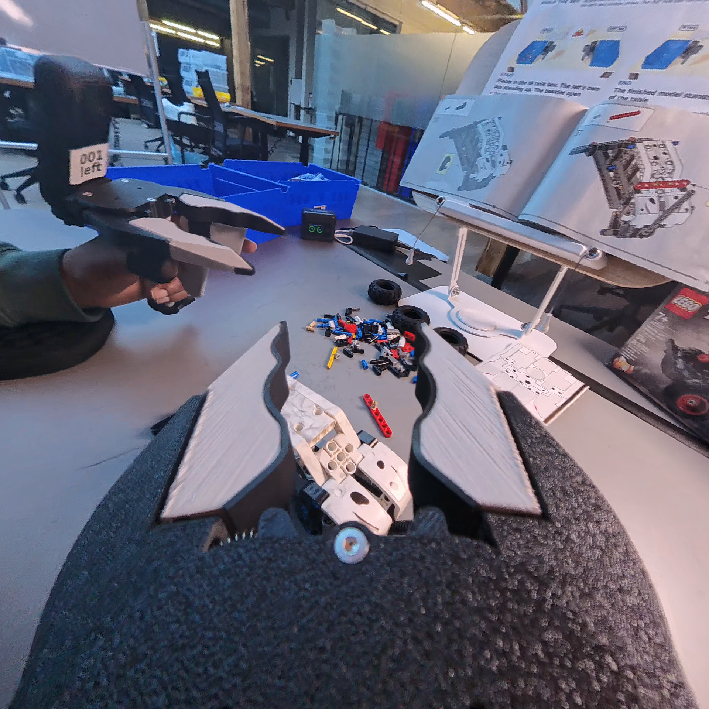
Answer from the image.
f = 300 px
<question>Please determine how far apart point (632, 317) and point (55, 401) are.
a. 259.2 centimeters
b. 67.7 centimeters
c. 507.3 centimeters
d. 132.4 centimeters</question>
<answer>a</answer>
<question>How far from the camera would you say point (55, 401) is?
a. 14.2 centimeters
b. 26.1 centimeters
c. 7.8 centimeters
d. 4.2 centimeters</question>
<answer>b</answer>
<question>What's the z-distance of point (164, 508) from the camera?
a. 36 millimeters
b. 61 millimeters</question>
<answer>b</answer>
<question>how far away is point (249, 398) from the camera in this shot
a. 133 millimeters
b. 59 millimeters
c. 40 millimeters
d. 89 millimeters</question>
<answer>d</answer>
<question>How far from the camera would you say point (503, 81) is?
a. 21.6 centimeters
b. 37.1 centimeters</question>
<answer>b</answer>
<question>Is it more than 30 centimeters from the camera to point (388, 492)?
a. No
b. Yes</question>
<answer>a</answer>
